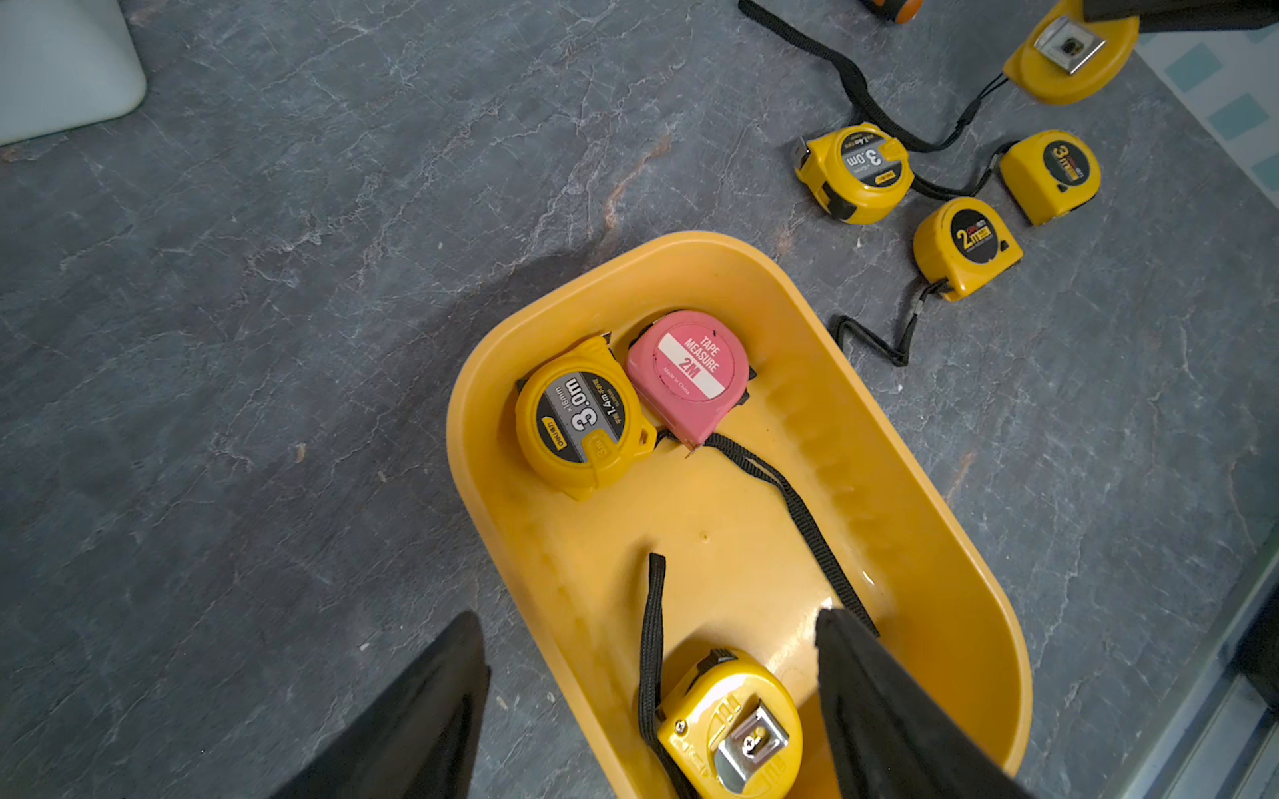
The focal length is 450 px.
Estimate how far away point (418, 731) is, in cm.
7.3
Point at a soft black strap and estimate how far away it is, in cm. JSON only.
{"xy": [748, 461], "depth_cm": 24.3}
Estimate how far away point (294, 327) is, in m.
0.229
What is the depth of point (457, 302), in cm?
24.6
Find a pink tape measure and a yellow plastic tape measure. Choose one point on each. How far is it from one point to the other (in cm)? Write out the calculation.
Pink tape measure: pixel (686, 361), depth: about 23.1 cm
Yellow plastic tape measure: pixel (583, 431), depth: about 20.4 cm
Gap across the image: about 5.8 cm
Depth gap = 23.1 - 20.4 = 2.7 cm
Distance = sqrt(gap across the image^2 + depth gap^2) = sqrt(5.8^2 + 2.7^2) = 6.4 cm
